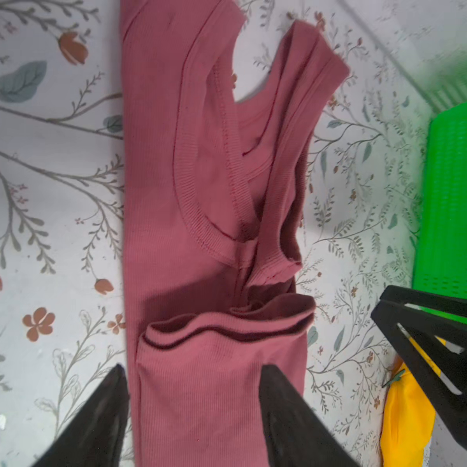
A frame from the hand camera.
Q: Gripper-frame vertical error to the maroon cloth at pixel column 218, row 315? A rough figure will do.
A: down: 4 centimeters
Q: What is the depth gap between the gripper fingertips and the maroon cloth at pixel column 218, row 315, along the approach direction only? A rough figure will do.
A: 7 centimeters
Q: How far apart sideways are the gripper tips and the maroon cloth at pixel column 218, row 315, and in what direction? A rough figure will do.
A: right: 1 centimeter
